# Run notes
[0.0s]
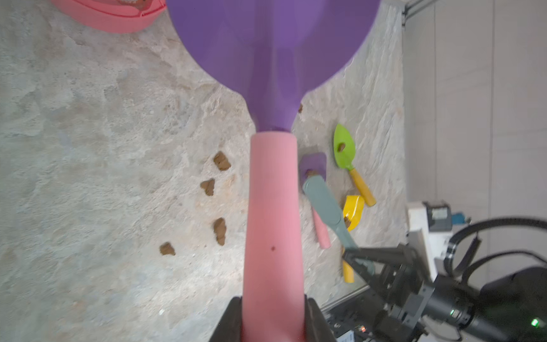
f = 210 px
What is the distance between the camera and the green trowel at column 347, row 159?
Depth: 0.526 metres.
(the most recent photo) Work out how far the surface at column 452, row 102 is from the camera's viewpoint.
Roughly 0.596 metres from the viewpoint.
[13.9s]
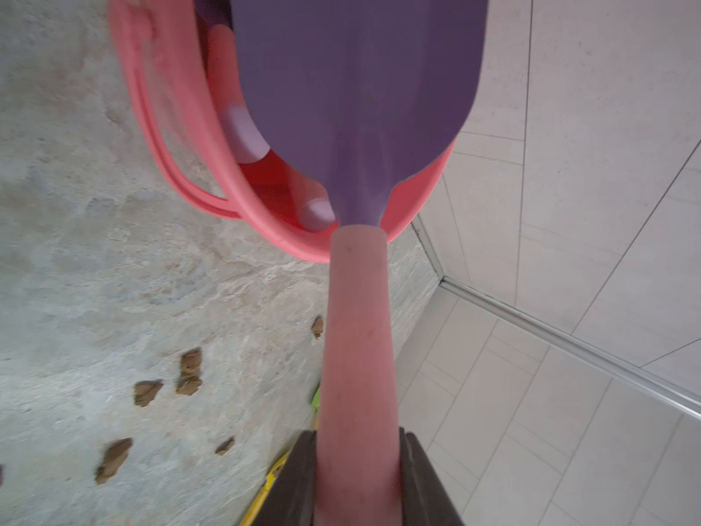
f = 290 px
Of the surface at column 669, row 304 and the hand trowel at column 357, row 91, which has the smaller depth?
Should be the hand trowel at column 357, row 91.
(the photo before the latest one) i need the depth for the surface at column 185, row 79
Estimated at 0.354 metres.
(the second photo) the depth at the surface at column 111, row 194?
Looks like 0.238 metres.
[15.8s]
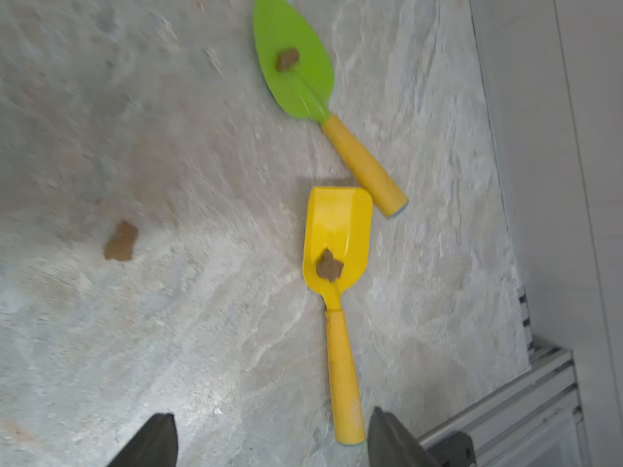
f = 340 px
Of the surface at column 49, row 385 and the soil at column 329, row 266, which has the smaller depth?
The surface at column 49, row 385 is nearer.
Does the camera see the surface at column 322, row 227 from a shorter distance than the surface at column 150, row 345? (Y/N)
N.
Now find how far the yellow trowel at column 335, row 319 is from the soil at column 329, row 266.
0.043 metres
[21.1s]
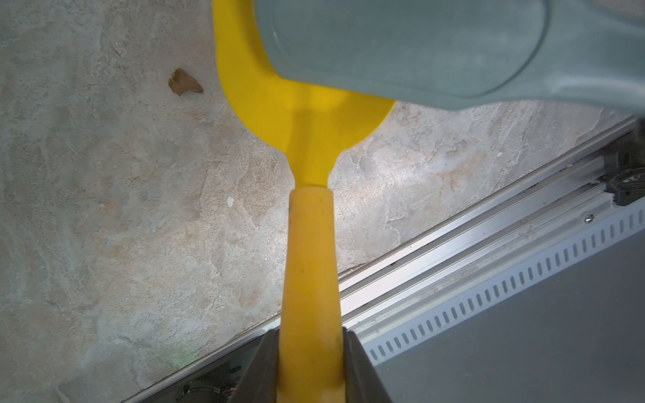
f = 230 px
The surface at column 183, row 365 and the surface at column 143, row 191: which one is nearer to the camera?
The surface at column 143, row 191 is closer.
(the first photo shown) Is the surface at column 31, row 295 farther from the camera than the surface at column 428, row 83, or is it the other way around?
The surface at column 428, row 83 is deeper.
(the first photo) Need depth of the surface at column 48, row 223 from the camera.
0.275 metres from the camera.
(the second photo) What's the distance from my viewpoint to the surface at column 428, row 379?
Approximately 0.800 metres.
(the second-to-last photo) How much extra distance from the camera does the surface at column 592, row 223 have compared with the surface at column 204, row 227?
It's 0.183 metres deeper.
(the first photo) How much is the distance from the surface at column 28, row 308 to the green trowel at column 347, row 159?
It's about 0.593 metres.
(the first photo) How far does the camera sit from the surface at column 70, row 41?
Its depth is about 0.288 metres.
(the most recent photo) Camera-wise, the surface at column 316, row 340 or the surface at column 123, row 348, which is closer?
Pretty sure it's the surface at column 316, row 340.
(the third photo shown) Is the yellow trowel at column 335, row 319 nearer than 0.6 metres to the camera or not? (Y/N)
Y.
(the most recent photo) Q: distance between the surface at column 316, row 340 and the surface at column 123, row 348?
0.297 metres
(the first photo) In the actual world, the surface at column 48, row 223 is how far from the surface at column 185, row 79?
0.262 metres
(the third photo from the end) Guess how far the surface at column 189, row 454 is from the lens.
About 0.389 metres from the camera.
